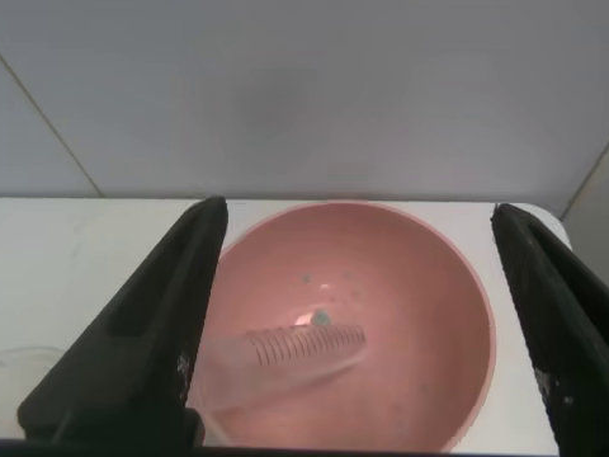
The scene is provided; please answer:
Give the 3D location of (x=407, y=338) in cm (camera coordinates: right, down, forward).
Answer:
(6.5, 6.8, 25.3)

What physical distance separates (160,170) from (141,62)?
0.098m

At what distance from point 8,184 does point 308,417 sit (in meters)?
0.330

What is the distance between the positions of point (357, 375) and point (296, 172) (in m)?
0.159

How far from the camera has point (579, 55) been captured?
9.01 inches

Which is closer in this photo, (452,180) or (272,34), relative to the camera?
(272,34)

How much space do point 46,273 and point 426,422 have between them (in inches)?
11.68

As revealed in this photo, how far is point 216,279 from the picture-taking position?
22.3 centimetres

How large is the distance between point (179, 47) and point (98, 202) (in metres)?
0.180

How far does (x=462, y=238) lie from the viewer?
31.4 cm

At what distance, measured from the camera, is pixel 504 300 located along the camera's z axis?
0.918 feet

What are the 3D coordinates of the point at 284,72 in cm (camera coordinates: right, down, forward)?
(-1.2, -9.7, 25.8)

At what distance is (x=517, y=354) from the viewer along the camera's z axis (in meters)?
0.255

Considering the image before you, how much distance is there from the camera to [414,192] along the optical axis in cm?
33.2

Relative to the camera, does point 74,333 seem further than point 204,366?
Yes

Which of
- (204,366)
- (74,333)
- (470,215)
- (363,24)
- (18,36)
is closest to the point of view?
(204,366)

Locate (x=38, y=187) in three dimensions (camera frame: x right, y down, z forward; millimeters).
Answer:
(-233, -36, 371)

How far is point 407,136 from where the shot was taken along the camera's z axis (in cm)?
28.8

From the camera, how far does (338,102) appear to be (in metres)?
0.271

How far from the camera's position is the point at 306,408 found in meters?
0.237

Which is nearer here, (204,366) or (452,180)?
(204,366)

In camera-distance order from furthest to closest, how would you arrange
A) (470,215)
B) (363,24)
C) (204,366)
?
1. (470,215)
2. (363,24)
3. (204,366)

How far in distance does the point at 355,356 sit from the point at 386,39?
0.619 ft
